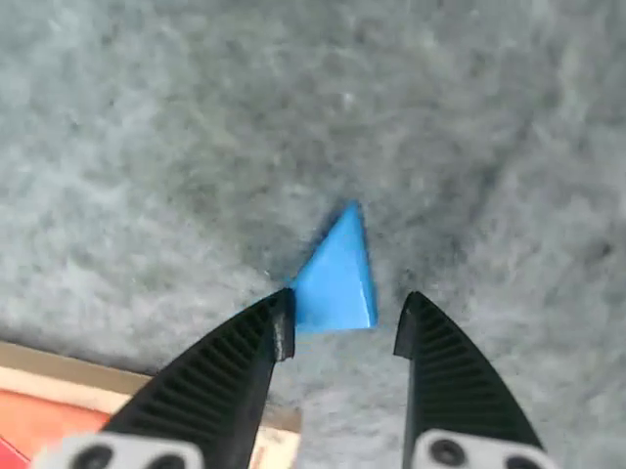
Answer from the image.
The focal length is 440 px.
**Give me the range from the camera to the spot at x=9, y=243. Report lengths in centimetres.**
12.2

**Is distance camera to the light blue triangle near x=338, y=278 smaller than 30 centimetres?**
Yes

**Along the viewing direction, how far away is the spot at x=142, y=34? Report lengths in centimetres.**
9.9

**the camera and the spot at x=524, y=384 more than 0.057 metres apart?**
Yes

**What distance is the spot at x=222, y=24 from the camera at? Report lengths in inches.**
3.8

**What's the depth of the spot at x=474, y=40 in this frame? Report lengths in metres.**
0.096

